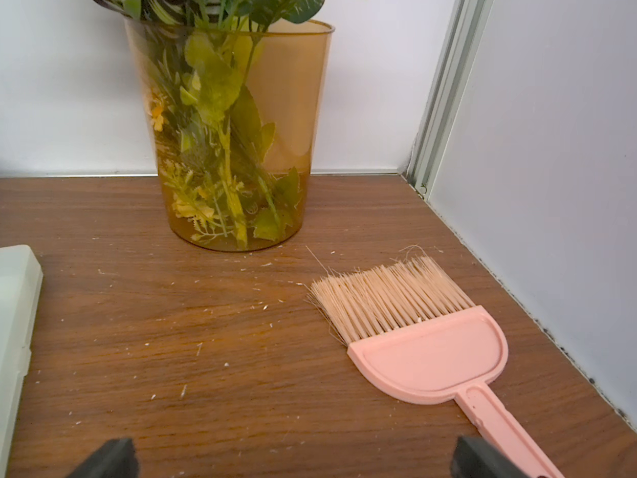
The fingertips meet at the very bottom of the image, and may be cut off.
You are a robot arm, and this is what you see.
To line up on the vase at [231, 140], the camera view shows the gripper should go up.
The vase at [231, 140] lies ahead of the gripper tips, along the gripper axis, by 22 cm.
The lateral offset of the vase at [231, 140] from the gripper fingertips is 4 cm left.
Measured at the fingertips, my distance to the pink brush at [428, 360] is 17 cm.
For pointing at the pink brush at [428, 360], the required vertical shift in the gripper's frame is down.
